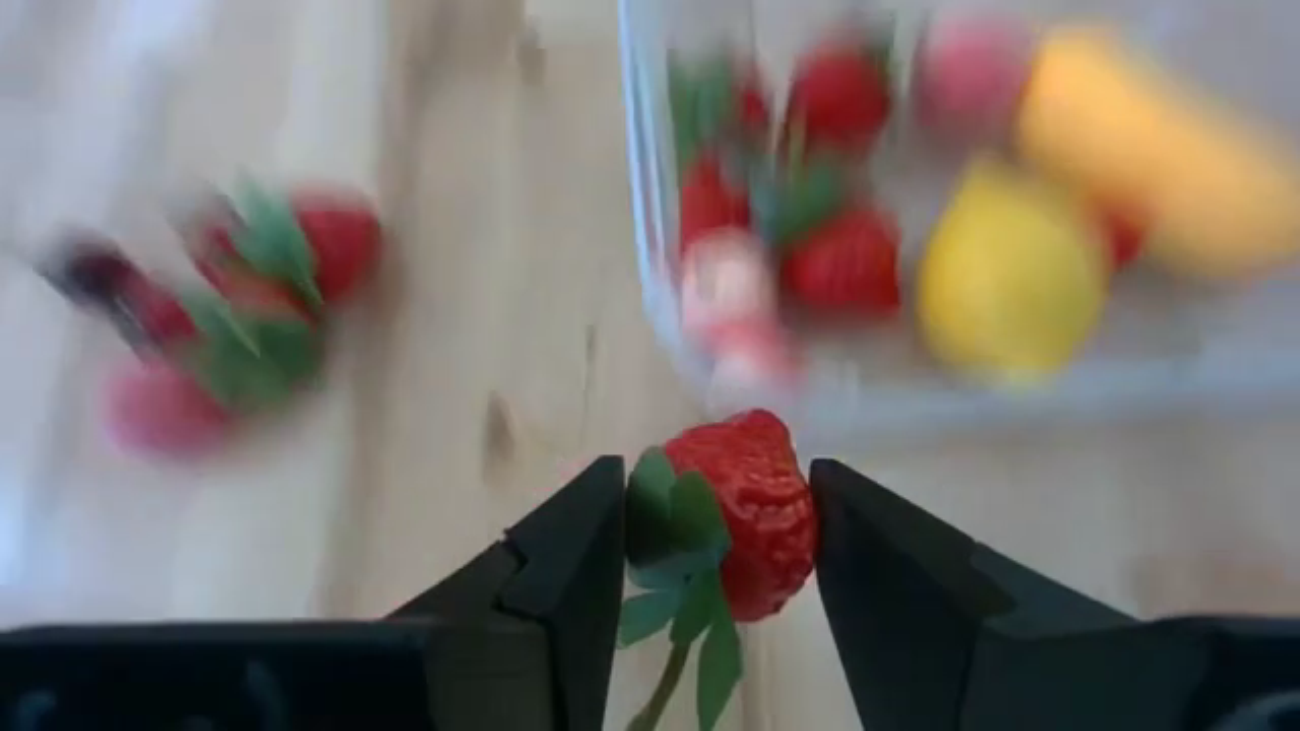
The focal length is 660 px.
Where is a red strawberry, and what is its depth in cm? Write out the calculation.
Location: (738, 449)
Edges: (719, 423), (791, 596)
Apparent span = √((791 - 719)² + (596 - 423)²) = 187 px
Actual span ≈ 2.8 cm
Distance from the camera = focal length × actual span / apparent span = 660 × 2.8 / 187 = 9.9 cm
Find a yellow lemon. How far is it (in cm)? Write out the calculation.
Location: (1012, 264)
Edges: (967, 374), (1057, 192)
Apparent span = √((1057 - 967)² + (374 - 192)²) = 203 px
Actual span ≈ 5.2 cm
Distance from the camera = focal length × actual span / apparent span = 660 × 5.2 / 203 = 16.9 cm
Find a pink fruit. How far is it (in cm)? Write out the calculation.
Location: (169, 423)
Edges: (132, 449), (192, 380)
Apparent span = √((192 - 132)² + (449 - 380)²) = 91 px
Actual span ≈ 2.5 cm
Distance from the camera = focal length × actual span / apparent span = 660 × 2.5 / 91 = 18.1 cm
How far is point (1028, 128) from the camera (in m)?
0.195
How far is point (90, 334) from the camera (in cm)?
21.6
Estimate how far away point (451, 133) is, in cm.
23.3
